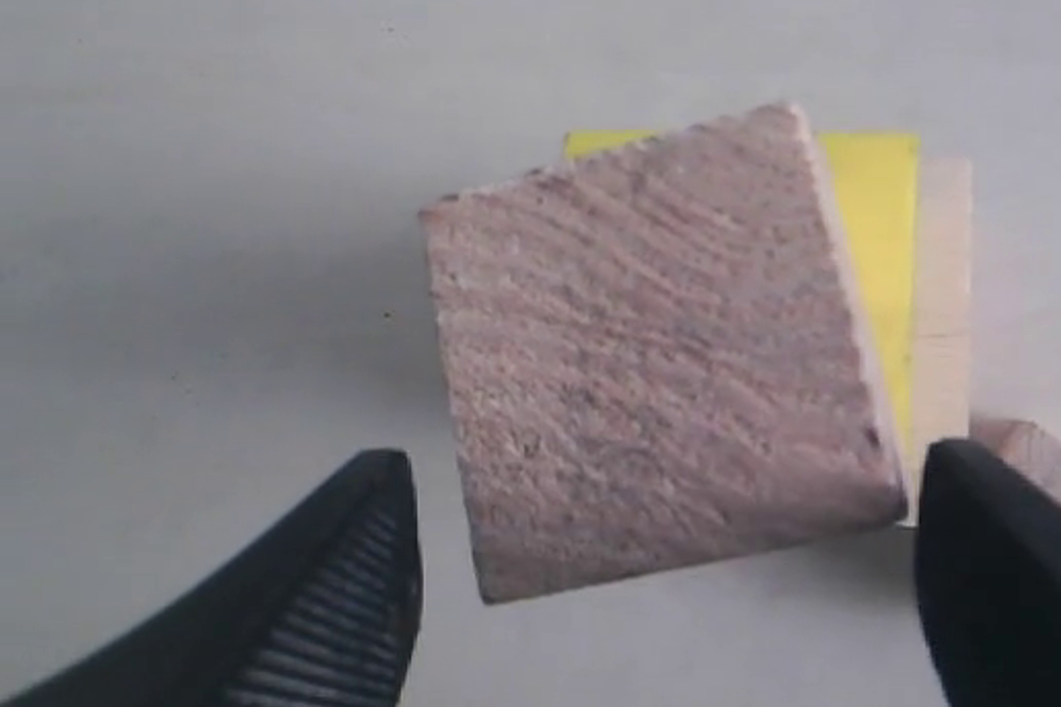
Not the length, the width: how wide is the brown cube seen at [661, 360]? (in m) Close to 0.050 m.
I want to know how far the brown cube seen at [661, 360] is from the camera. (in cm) Maybe 11.8 cm.
